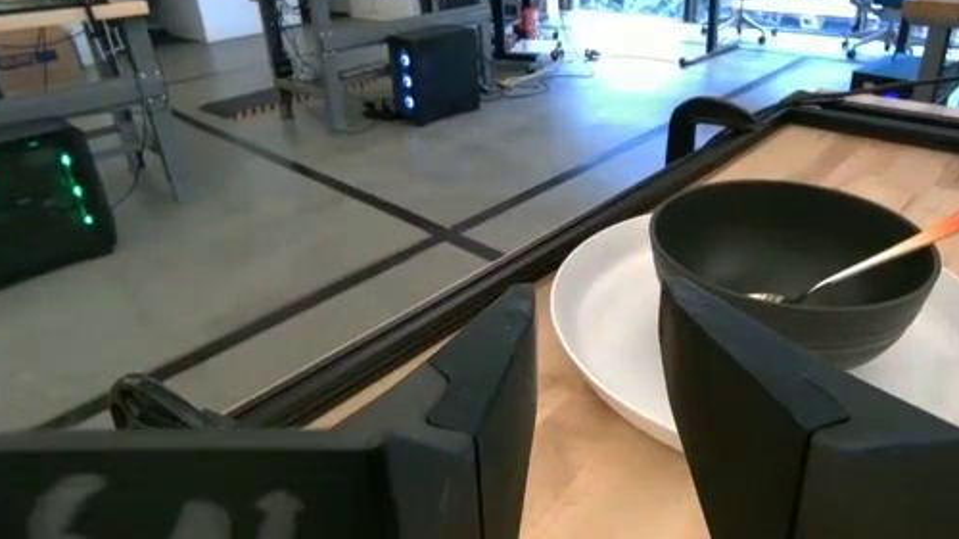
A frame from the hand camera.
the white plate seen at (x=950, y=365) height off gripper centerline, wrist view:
down: 15 centimeters
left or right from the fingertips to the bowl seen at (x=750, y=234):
right
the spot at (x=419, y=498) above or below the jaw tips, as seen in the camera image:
below
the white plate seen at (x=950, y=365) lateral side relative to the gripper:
right
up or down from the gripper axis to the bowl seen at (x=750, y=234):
down
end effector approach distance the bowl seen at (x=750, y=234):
26 centimeters
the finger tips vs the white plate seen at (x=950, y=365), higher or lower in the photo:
higher
